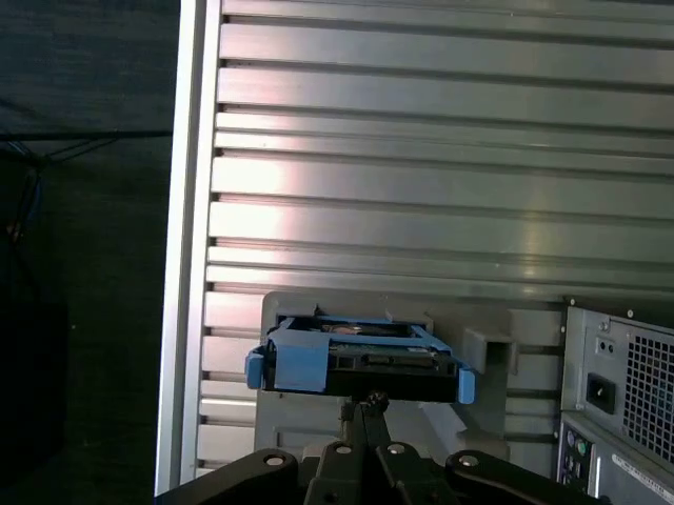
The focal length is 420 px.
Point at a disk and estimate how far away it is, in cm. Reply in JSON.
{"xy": [358, 363], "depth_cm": 21.5}
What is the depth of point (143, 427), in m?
1.20
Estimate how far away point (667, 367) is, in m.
0.26
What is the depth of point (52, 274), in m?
1.19
